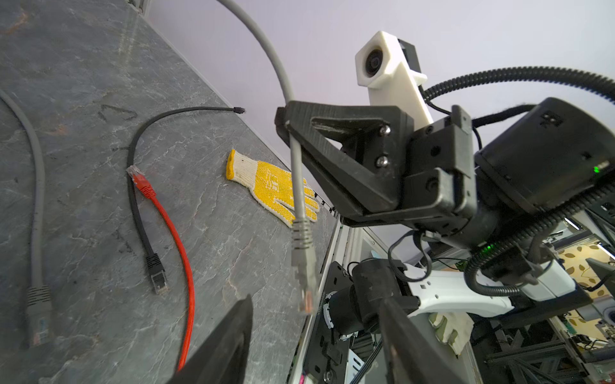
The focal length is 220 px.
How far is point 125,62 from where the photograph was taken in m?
0.388

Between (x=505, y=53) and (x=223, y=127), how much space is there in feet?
1.915

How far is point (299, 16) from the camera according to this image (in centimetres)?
47.6

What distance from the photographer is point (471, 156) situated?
0.121 meters

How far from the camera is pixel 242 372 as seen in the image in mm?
80

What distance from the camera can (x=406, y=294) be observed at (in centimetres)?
29.9

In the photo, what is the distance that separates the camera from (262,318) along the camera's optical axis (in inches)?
11.66

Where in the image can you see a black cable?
(137,217)

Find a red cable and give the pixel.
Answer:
(179, 239)

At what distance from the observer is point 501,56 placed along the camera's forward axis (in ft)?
1.393

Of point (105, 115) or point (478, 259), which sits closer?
point (478, 259)

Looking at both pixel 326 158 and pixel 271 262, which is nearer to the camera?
pixel 326 158

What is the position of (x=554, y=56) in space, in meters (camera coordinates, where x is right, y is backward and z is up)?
(0.456, -0.404, 0.233)

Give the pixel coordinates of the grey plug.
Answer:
(303, 247)

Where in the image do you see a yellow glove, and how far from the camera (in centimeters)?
[276,186], 46.3 centimeters

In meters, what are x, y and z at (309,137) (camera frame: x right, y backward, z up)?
(-0.001, -0.118, 0.026)

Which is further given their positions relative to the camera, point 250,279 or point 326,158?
point 250,279

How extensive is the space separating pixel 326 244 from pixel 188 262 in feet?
0.941

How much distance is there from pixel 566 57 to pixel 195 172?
69.5cm

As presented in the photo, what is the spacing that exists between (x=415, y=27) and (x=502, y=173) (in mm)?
412

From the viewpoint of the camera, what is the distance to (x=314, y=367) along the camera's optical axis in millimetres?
63
